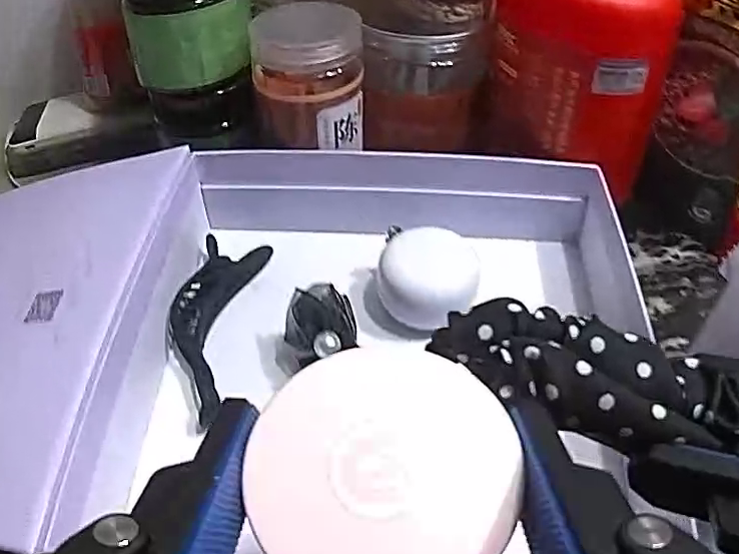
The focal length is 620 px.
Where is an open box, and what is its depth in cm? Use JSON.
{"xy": [406, 197], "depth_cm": 33.6}
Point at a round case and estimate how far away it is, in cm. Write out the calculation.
Pixel: (431, 274)
Opposite edges: (376, 279), (481, 279)
Apparent size = 481 - 376 = 105 px
Real size ≈ 5.0 cm
Depth = focal length * real size / apparent size = 620 * 5.0 / 105 = 29.5 cm
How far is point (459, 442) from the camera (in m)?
0.102
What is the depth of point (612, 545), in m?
0.075
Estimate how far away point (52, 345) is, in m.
0.232
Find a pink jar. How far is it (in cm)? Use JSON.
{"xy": [383, 483], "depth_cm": 9.8}
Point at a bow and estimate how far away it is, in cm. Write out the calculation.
Pixel: (320, 318)
Opposite edges: (286, 329), (352, 311)
Apparent size = sqrt((352 - 286)^2 + (329 - 311)^2) = 68 px
Real size ≈ 3.1 cm
Depth = focal length * real size / apparent size = 620 * 3.1 / 68 = 28.3 cm
